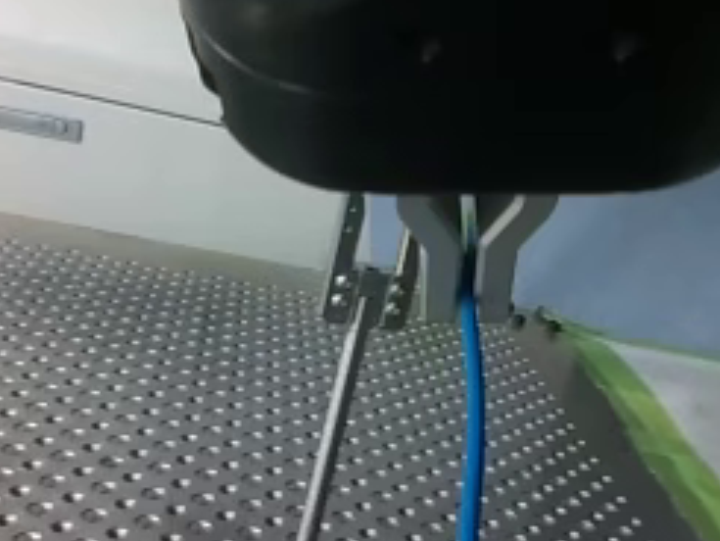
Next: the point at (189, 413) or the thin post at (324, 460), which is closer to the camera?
Between the point at (189, 413) and the thin post at (324, 460), the lens is nearest to the thin post at (324, 460).

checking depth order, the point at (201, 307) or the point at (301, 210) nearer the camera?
Between the point at (301, 210) and the point at (201, 307), the nearer to the camera turns out to be the point at (201, 307).

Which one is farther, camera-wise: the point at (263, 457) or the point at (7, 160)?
In this photo, of the point at (263, 457) and the point at (7, 160), the more distant one is the point at (7, 160).

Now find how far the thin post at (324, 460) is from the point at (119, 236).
Between the point at (119, 236) and the thin post at (324, 460), the distance is 413mm.

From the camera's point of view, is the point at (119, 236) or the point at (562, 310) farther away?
In this photo, of the point at (562, 310) and the point at (119, 236), the more distant one is the point at (562, 310).

